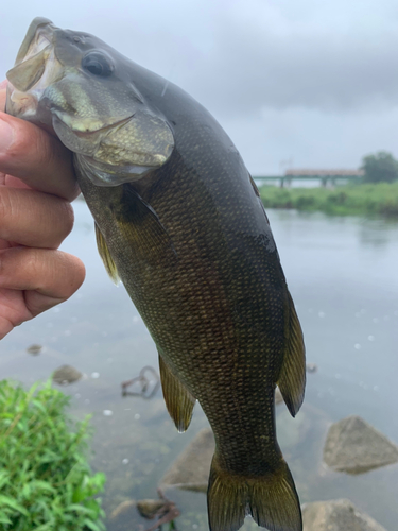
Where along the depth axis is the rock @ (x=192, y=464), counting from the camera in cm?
117.0 centimetres

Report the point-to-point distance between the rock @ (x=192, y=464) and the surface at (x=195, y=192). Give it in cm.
96.1 centimetres

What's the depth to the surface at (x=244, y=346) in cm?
36.9 centimetres

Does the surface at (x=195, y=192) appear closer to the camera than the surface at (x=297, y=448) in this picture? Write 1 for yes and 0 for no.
1

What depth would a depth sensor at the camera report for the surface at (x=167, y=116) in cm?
34.9 centimetres

